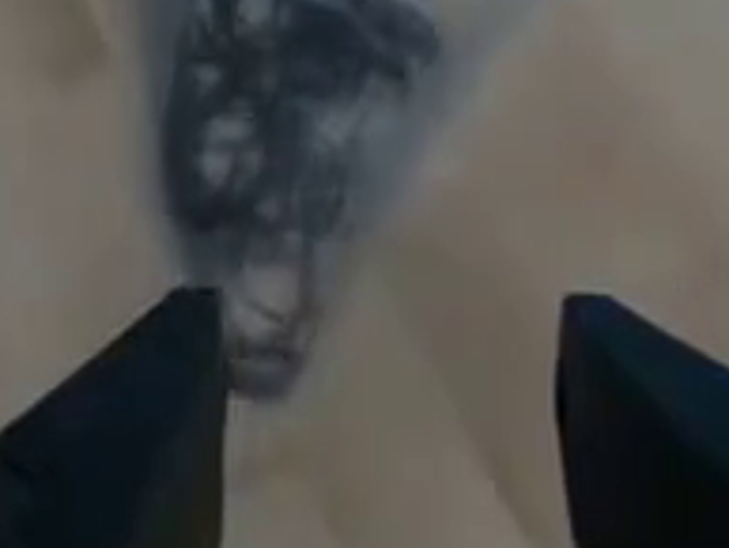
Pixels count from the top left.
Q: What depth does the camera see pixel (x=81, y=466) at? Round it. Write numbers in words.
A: Seven centimetres.
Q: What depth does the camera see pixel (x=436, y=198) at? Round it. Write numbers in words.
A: Thirty-eight centimetres.
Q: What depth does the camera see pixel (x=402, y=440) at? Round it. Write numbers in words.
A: Thirty-three centimetres.
